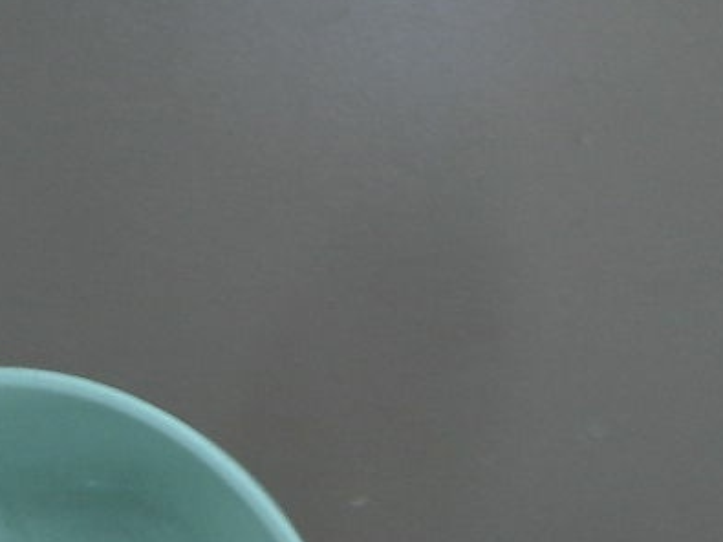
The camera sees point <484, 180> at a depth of 28.1 centimeters.
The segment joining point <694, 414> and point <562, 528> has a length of 5.5 centimeters.
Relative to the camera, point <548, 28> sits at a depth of 28.8 centimeters.
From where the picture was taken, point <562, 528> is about 26.8 centimeters away.
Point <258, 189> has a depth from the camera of 27.5 centimeters.
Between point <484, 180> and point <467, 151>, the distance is 1.1 centimeters.
